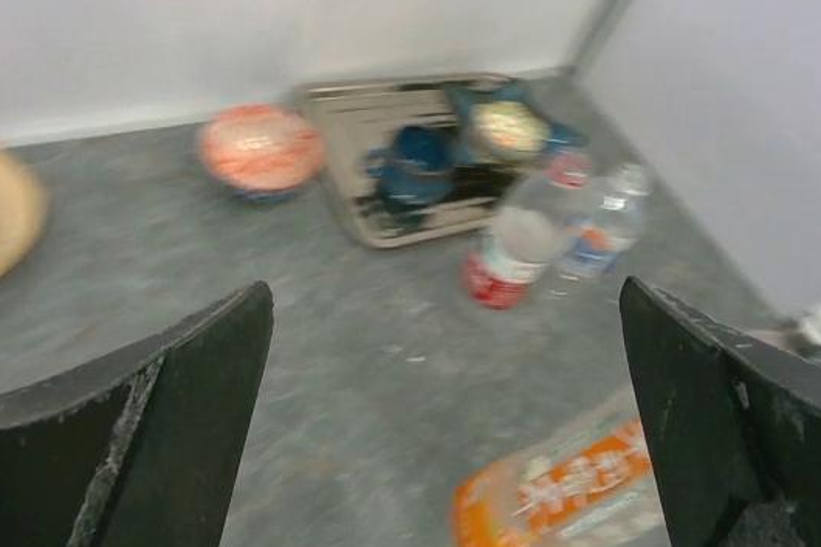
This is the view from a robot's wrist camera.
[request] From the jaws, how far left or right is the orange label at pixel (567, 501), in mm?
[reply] 56 mm to the right
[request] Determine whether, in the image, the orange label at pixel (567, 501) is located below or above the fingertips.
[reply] below
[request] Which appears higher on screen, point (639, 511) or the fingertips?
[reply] the fingertips
